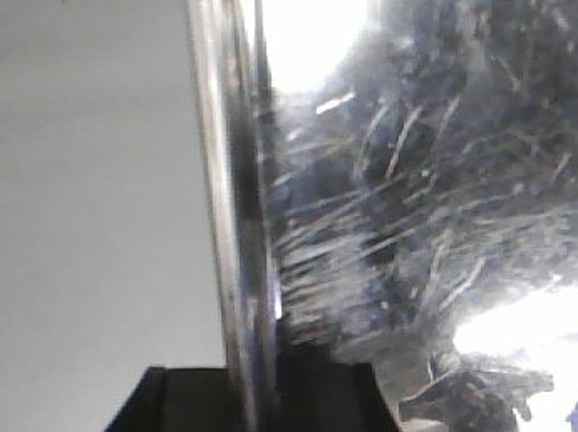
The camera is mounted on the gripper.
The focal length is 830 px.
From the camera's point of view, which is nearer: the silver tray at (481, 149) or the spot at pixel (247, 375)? the spot at pixel (247, 375)
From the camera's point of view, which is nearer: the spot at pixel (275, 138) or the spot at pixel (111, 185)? the spot at pixel (275, 138)
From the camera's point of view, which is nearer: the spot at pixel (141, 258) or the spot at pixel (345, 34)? the spot at pixel (345, 34)
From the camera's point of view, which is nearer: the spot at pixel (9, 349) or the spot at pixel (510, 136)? the spot at pixel (510, 136)
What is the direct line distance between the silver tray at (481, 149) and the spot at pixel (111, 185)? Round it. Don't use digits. one hundred thirty-six centimetres
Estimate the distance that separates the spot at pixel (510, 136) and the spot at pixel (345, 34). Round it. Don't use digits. four centimetres
